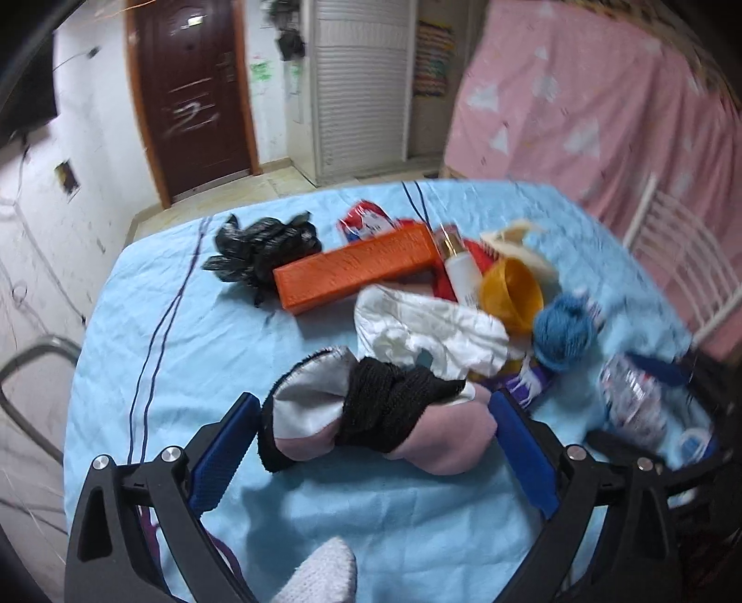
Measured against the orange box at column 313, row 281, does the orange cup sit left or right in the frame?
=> Right
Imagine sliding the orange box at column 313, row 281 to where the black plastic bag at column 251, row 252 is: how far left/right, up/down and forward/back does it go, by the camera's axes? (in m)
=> Left 0.042 meters, up 0.021 meters, forward 0.010 meters
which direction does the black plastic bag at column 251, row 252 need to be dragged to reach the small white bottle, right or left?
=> Right
